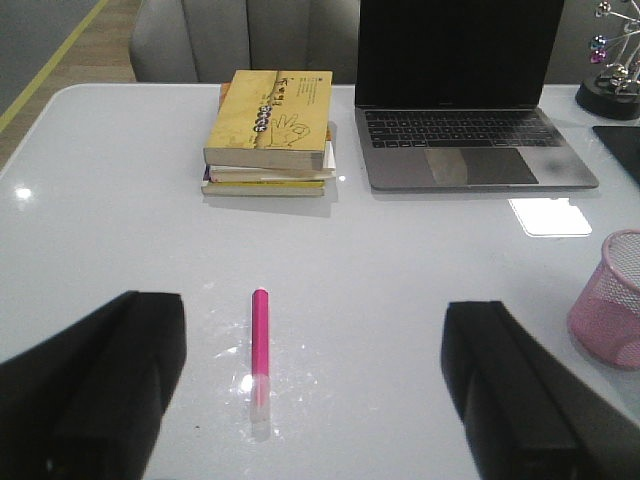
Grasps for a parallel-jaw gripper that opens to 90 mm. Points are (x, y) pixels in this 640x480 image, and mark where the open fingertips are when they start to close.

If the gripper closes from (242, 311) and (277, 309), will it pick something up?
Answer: Yes

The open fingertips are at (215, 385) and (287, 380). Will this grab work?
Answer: No

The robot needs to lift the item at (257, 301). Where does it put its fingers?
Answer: [[240, 335], [279, 333]]

